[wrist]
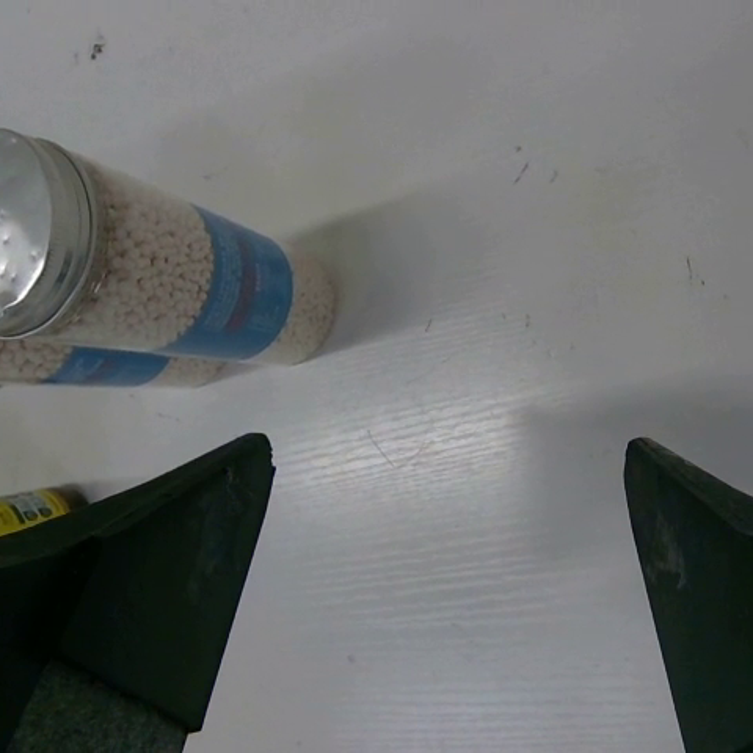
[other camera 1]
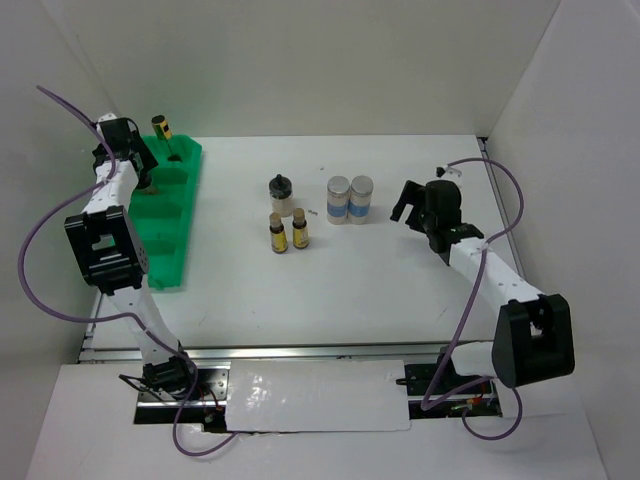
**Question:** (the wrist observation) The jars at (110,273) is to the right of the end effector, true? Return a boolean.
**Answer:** false

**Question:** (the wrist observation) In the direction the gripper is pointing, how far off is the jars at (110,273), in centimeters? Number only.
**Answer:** 5.5

